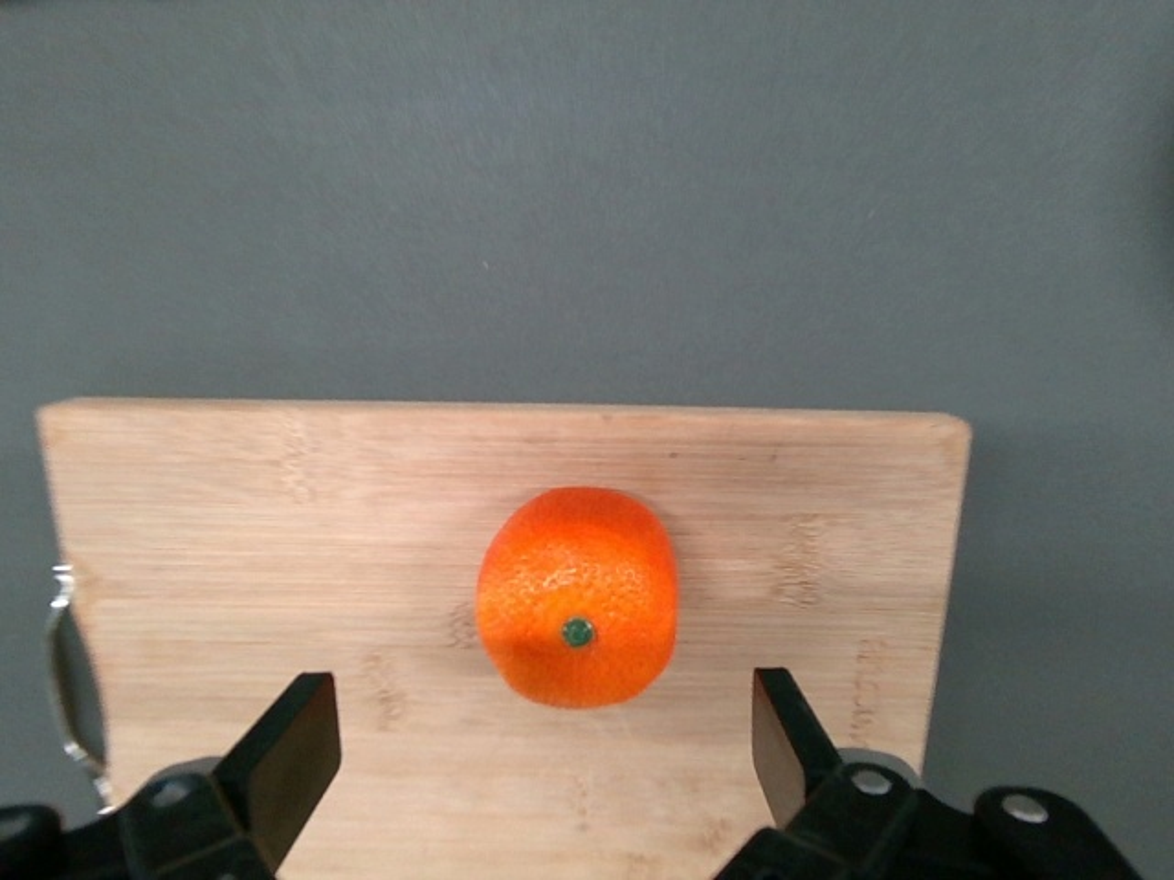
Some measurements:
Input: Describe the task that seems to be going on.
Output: Probably a gripper reaching to pick up an orange fruit.
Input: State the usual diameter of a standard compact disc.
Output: About 12 centimeters.
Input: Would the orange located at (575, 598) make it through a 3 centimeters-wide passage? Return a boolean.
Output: false
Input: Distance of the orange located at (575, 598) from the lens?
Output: approx. 20.8 centimeters
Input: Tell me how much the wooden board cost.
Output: Can't tell from the photo.
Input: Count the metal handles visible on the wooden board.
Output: One.
